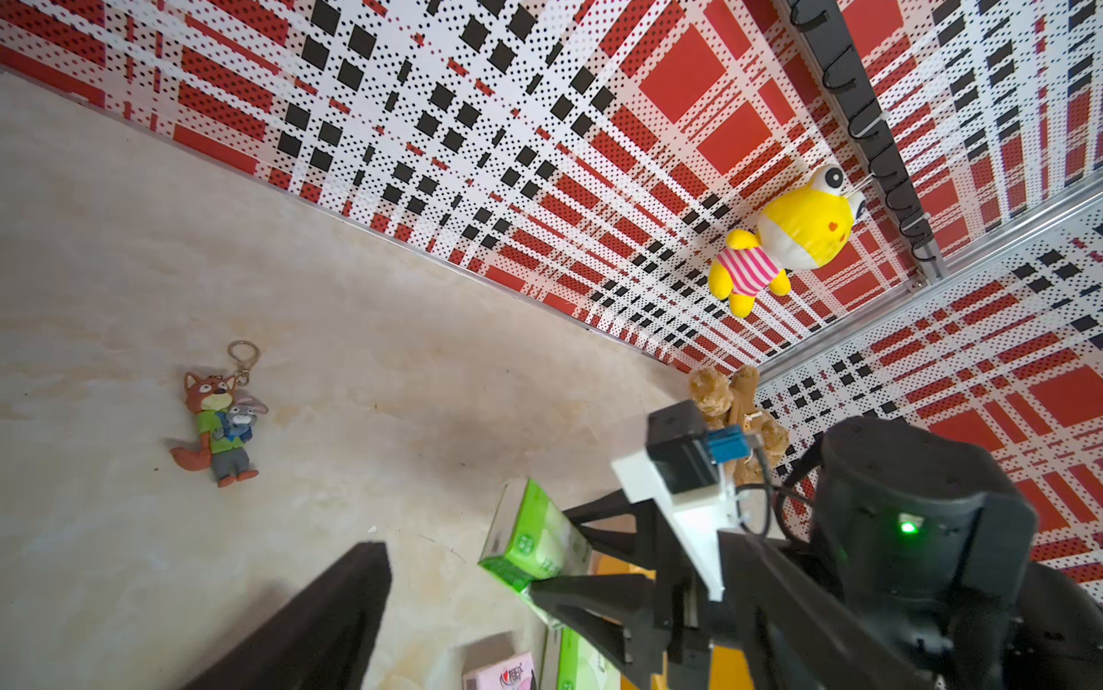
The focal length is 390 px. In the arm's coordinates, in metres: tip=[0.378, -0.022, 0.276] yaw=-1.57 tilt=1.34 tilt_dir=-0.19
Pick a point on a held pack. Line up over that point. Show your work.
Held pack: pixel (537, 543)
Where the gripper would land: (292, 684)
Gap right in the picture: about 0.083 m
Gap up in the picture: about 0.056 m
Picture right, in the arm's axes = (cos(yaw), sin(yaw)) = (cos(-1.57), sin(-1.57)) = (0.001, -1.000)
Picture up, in the arm's axes = (-sin(yaw), cos(yaw)) = (1.000, 0.001)
Move = gap right * picture right + gap up * picture up = 0.083 * (0.001, -1.000) + 0.056 * (1.000, 0.001) = (0.056, -0.083) m
Target = tip + move = (0.378, -0.022) + (0.056, -0.083) = (0.434, -0.105) m
Length of the move = sqrt(0.056^2 + (-0.083)^2) = 0.100 m
Lined up before the move (within 0.02 m)? 0.100 >= 0.02, so no
